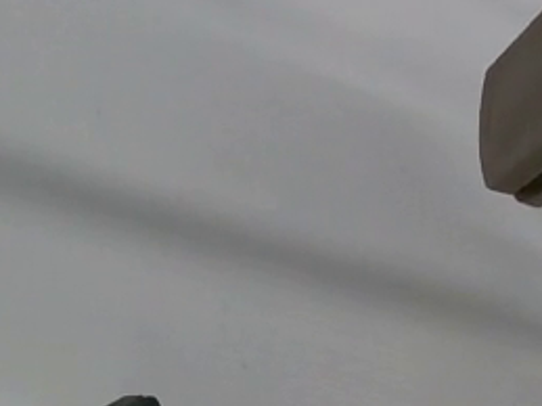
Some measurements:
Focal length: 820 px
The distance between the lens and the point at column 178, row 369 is 42 cm.
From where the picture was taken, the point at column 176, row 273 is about 45 cm away.
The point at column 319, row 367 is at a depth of 45 cm.
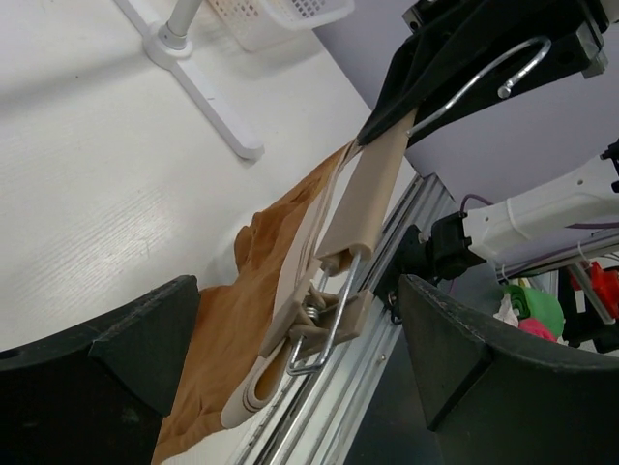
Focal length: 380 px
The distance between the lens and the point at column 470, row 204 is 87 cm.
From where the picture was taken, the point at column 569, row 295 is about 140 cm away.
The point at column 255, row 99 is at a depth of 58 cm.
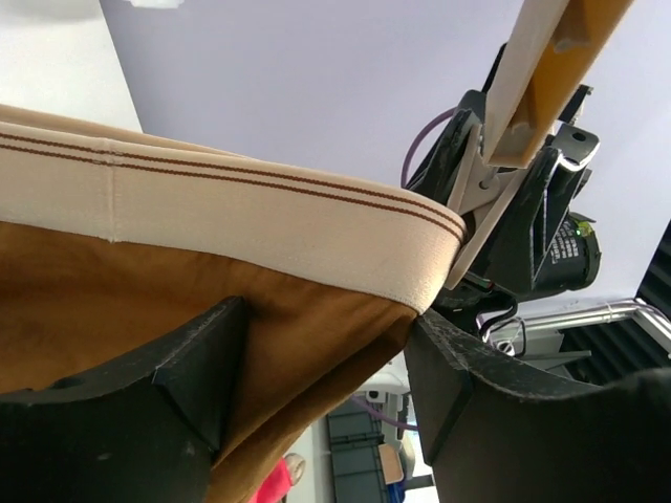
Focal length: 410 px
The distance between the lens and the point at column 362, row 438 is 271 cm.
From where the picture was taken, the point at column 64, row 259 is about 13 cm away.
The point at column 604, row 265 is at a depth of 86 cm.
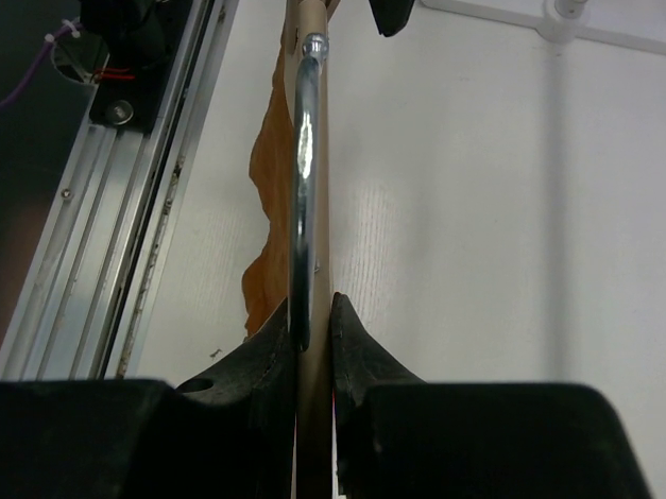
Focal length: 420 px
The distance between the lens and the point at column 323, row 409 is 11 cm.
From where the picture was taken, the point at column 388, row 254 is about 44 cm away.
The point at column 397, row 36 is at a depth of 51 cm.
